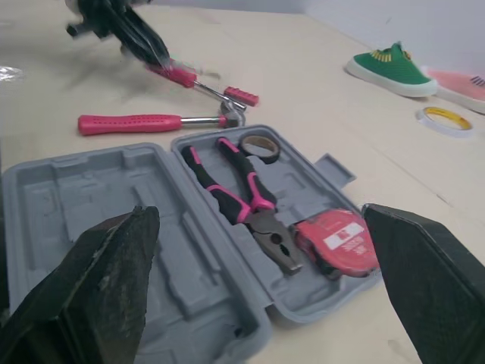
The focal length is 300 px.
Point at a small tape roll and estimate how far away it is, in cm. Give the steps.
Pixel: (465, 132)
Edge pixels: (417, 112), (473, 131)
Apparent size = sqrt((473 - 417)^2 + (131 - 112)^2) = 59 px
Real size ≈ 9.1 cm
Distance from the camera = focal length * real size / apparent size = 300 * 9.1 / 59 = 46.3 cm
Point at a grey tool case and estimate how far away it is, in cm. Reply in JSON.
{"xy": [216, 288], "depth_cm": 18.6}
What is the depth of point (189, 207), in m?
0.23
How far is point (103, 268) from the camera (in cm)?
6.0
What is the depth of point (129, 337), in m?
0.07
